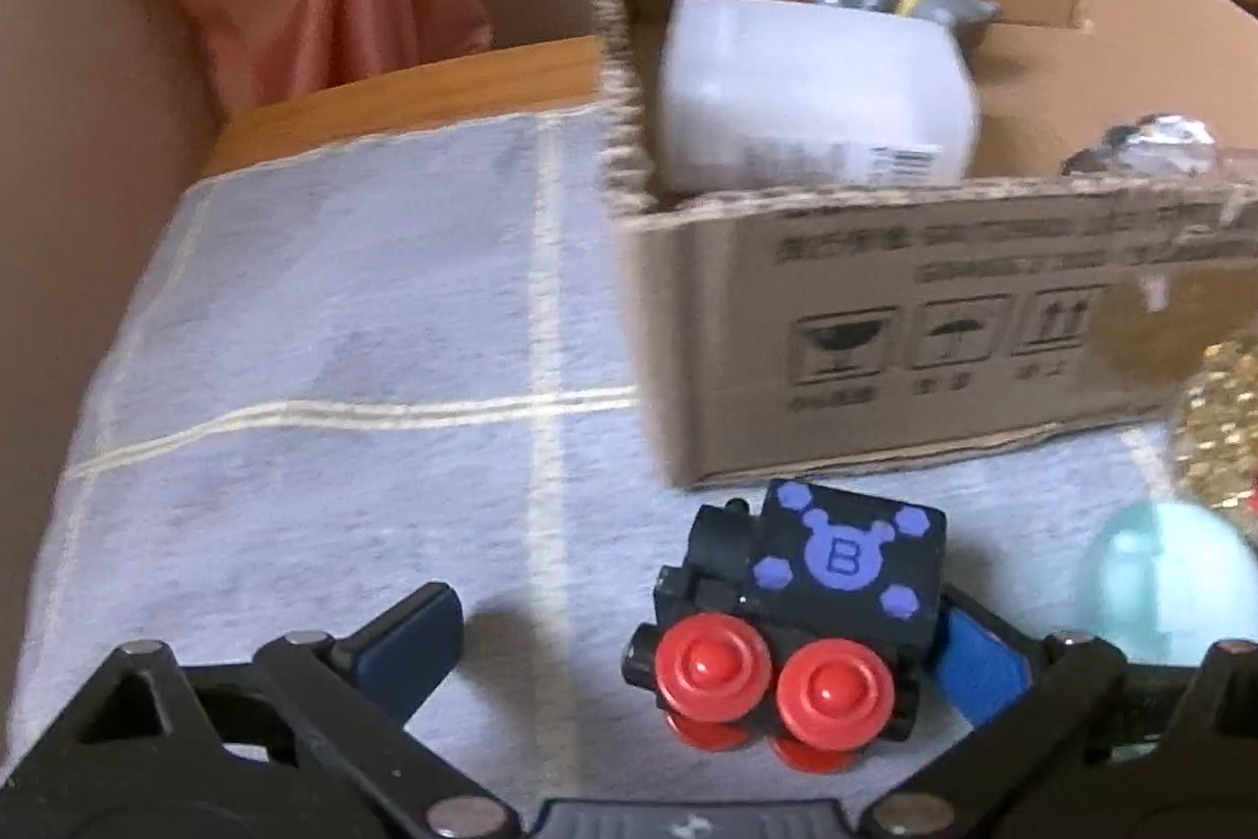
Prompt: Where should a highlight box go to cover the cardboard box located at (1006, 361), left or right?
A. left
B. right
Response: B

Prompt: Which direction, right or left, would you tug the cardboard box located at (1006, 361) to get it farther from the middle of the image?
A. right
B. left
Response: A

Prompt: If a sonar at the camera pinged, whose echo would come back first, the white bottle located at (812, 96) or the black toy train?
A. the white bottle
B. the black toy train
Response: B

